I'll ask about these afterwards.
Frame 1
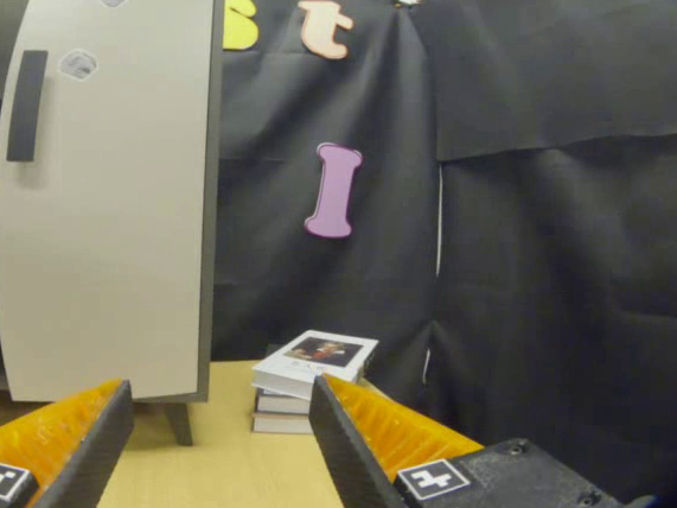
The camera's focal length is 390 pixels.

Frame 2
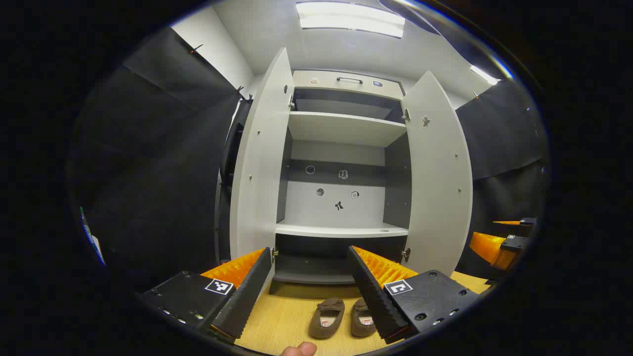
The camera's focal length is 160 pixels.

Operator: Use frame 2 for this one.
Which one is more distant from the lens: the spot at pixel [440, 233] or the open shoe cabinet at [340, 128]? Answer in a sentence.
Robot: The open shoe cabinet at [340, 128] is the more distant one.
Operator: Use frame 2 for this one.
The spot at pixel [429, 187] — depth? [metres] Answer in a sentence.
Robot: It's 0.408 m away.
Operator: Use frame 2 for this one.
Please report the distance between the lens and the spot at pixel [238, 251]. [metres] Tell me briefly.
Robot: Roughly 0.208 m.
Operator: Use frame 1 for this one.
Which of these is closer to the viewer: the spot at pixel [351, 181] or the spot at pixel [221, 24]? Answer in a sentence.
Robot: The spot at pixel [221, 24] is closer to the camera.
